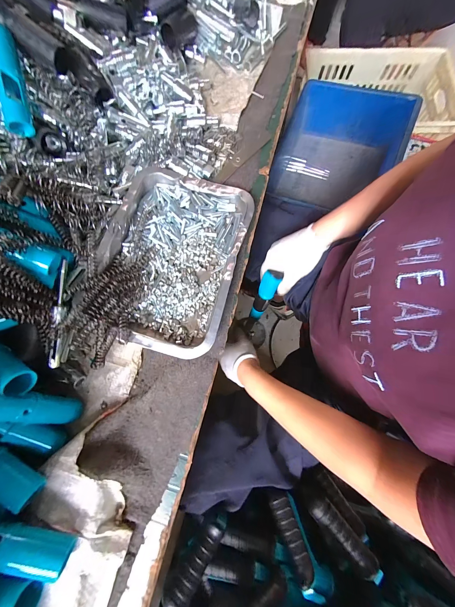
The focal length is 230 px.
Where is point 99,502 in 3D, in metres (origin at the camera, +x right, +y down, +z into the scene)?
(-0.135, 0.209, 0.239)

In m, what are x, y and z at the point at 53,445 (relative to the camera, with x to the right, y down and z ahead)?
(-0.203, 0.166, 0.266)

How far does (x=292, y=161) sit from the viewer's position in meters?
0.73

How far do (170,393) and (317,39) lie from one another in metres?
1.69

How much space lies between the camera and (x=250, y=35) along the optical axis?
1.379ft

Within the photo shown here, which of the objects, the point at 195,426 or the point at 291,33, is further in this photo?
the point at 291,33

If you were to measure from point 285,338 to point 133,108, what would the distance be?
0.78 meters

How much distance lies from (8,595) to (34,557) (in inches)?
1.15

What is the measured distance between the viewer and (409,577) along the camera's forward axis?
1.117 ft

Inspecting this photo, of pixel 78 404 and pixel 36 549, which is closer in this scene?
pixel 36 549

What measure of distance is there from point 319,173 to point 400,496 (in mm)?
785

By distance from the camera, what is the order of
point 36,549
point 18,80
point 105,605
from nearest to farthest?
point 36,549 < point 105,605 < point 18,80

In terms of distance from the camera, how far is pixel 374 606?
0.33 m

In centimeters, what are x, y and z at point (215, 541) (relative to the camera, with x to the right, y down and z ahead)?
(-1.7, 34.6, 33.0)

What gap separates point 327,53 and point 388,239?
3.326 feet

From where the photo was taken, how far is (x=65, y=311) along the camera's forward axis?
0.925 ft

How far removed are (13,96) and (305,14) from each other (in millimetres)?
541

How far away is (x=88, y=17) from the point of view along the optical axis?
1.126ft

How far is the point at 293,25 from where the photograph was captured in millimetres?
439

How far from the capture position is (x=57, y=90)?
0.33m

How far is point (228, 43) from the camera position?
418 millimetres

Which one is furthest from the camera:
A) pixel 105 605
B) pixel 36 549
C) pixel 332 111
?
pixel 332 111

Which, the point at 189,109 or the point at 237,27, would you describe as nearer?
the point at 189,109
